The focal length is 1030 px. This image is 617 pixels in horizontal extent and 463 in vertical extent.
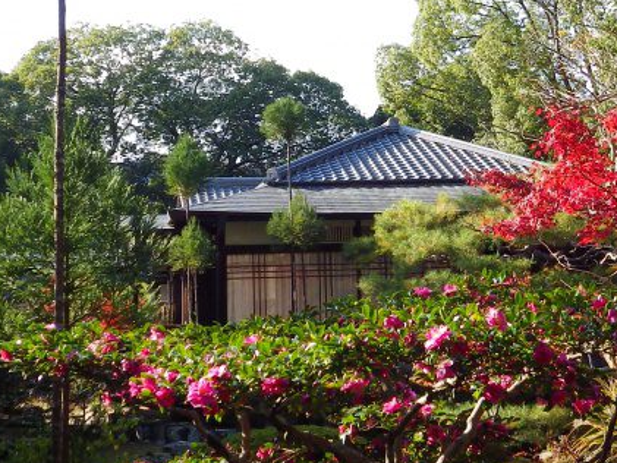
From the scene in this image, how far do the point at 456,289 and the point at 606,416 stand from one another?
227 inches

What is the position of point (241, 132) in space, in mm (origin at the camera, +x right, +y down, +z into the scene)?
(-2471, -3686, 38044)

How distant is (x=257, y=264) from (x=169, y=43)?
66.1ft

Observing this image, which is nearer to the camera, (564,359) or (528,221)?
(564,359)

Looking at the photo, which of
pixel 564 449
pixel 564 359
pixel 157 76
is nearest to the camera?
pixel 564 359

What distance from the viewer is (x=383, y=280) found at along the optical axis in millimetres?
14842

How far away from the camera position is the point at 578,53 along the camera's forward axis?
18.2m

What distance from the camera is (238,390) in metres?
5.69

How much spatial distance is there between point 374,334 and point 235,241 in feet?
44.7

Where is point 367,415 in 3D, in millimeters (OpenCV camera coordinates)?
(353, 1075, 6204)

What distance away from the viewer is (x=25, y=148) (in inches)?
1158

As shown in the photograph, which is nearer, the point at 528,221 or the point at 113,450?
the point at 528,221

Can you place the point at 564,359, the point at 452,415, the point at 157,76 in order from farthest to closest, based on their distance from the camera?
the point at 157,76
the point at 452,415
the point at 564,359

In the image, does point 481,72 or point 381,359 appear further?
point 481,72

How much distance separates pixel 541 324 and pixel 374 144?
16973mm

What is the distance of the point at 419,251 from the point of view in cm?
1455

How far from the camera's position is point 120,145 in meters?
36.9

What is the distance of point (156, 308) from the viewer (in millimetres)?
15798

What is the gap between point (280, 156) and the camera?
37165mm

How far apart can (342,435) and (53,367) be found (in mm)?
1815

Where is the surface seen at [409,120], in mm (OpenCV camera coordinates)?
(3144, -3434, 31575)

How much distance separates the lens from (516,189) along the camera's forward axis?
820 centimetres

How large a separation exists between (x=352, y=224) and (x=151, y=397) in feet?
43.0
